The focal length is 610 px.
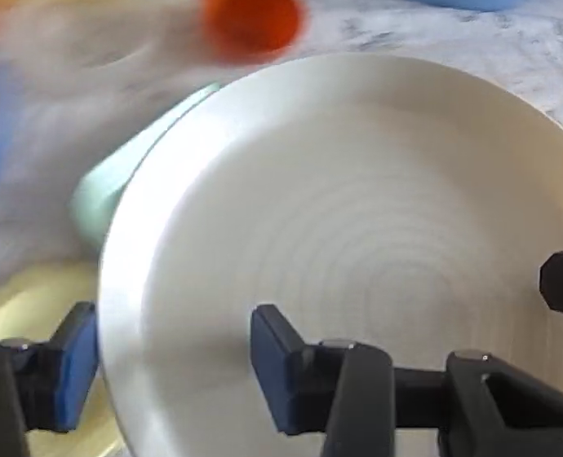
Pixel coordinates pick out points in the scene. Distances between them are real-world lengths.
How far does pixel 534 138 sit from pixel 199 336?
0.136 metres

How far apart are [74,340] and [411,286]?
109mm

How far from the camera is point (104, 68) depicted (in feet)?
1.187

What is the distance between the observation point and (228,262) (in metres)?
0.177

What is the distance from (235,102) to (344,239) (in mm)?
55

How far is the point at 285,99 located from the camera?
7.74 inches

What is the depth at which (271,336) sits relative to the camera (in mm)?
133

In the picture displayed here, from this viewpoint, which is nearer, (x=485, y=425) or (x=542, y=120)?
(x=485, y=425)

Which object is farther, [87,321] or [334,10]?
[334,10]

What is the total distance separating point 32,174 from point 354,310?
21.1cm

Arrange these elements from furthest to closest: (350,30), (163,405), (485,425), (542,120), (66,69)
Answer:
(350,30), (66,69), (542,120), (163,405), (485,425)

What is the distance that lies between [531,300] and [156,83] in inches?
10.26

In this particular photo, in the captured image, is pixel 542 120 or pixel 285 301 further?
pixel 542 120

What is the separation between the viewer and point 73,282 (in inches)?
10.76

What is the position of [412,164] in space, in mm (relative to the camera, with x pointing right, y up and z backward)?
(45, 21, -202)

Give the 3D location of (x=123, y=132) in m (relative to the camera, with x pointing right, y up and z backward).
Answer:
(-0.090, 0.055, -0.336)

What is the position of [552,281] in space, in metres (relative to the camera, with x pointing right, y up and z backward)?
(0.086, -0.018, -0.178)

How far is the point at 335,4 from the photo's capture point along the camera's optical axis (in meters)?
0.428

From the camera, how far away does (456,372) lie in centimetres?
9.9

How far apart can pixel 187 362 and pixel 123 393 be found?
0.020 m

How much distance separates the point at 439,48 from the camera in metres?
0.419

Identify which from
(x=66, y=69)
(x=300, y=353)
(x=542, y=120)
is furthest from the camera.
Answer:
(x=66, y=69)

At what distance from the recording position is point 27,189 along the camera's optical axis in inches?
11.98
